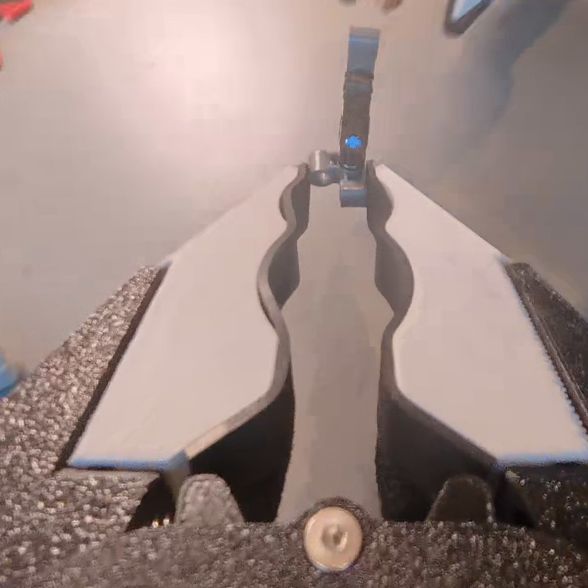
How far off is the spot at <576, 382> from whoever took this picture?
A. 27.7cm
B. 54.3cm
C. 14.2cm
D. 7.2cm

D.

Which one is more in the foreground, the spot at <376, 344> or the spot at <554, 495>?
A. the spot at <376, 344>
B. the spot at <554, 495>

B.

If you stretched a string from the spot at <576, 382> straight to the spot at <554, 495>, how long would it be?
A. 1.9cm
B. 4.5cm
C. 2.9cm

A.

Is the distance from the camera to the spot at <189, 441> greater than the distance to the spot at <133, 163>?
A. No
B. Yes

A.

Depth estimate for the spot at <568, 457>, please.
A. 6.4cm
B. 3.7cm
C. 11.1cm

A.

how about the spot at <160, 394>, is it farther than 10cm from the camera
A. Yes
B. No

B.

